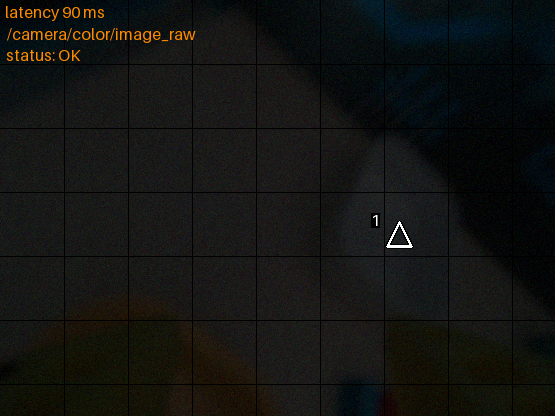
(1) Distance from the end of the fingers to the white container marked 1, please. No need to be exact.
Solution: 425 millimetres.
